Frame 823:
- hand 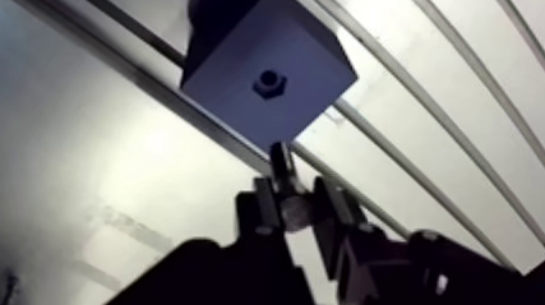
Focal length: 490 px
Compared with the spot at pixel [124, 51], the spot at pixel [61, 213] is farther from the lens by 6.6 cm.
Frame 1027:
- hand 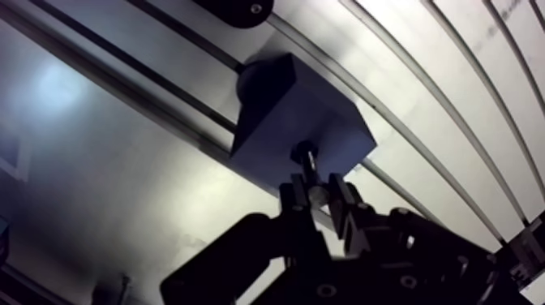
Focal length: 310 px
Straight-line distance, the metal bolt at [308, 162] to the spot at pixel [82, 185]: 26.6 cm.
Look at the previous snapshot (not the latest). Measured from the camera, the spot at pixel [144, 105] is 34.5 cm away.
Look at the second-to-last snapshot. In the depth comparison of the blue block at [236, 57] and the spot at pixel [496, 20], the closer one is the blue block at [236, 57].
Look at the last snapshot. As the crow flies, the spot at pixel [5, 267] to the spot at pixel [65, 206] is 32.1 cm.
